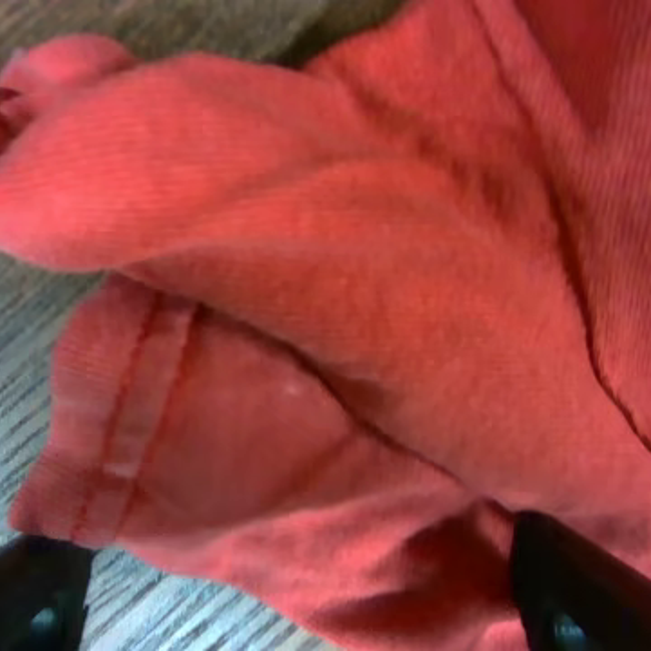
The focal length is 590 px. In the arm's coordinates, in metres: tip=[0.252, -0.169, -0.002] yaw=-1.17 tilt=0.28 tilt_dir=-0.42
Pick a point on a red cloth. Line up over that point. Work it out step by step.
Red cloth: at (496, 252)
Spot straight below the gripper: (311, 539)
Offset right in the picture ≈ 0.030 m
Offset up in the picture ≈ 0.045 m
Picture right, in the arm's axes = (cos(yaw), sin(yaw)) = (cos(-1.17), sin(-1.17)) = (0.390, -0.921)
Picture up, in the arm's axes = (-sin(yaw), cos(yaw)) = (0.921, 0.390)
Move = offset right × picture right + offset up × picture up = 0.030 × (0.390, -0.921) + 0.045 × (0.921, 0.390) = (0.053, -0.010) m
Goal = tip + move = (0.252, -0.169) + (0.053, -0.010) = (0.305, -0.179) m
Distance to move = √(0.053² + (-0.010)²) = 0.054 m
Lined up to begin with (within 0.02 m)? 0.054 ≥ 0.02, so no
